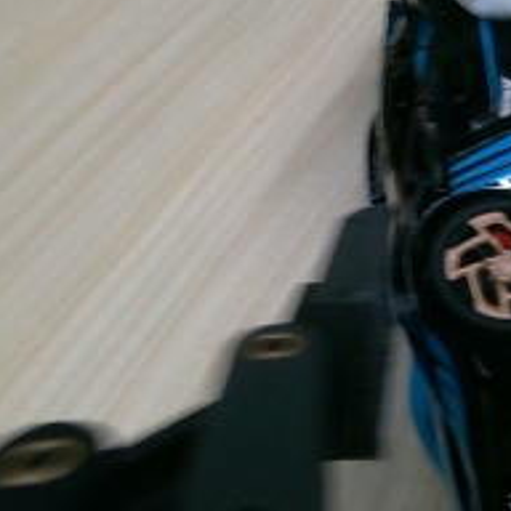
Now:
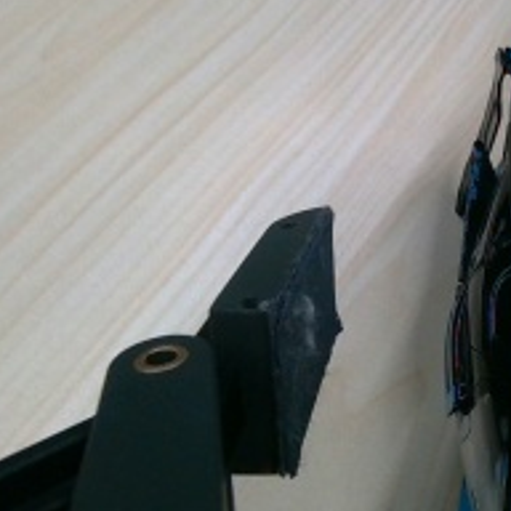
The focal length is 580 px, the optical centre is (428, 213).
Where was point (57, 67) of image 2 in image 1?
[19, 65]
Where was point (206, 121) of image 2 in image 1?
[164, 100]
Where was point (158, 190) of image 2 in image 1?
[113, 172]
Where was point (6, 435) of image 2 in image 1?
out of view
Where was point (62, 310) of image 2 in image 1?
[8, 300]
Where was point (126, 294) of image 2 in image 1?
[74, 279]
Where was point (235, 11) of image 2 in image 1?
out of view
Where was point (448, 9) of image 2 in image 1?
out of view
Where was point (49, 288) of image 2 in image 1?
out of view
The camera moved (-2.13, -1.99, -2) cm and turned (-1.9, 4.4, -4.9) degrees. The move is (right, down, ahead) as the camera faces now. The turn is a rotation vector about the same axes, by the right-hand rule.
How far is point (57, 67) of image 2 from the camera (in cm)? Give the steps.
Same point in image 1: (19, 65)
Lens distortion: too large to triangulate
Depth by eye ~ 22.0 cm
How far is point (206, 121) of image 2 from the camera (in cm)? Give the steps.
Same point in image 1: (164, 100)
Lens distortion: small
Corrected for the turn = (164, 100) rotated by (1.9, -4.4, 4.9) degrees = (118, 50)
Disparity in x = 118 - 206 = -88 px
Pixels from centre = 118 - 428 = -310 px
Depth = (focal length * move right - pixels from centre * move ahead) / disparity = (580 * (-2.13) - (-310) * (-2)) / (-88) = (-1235.4 - 620) / (-88) = -1855.4 / (-88) = 21.1 cm
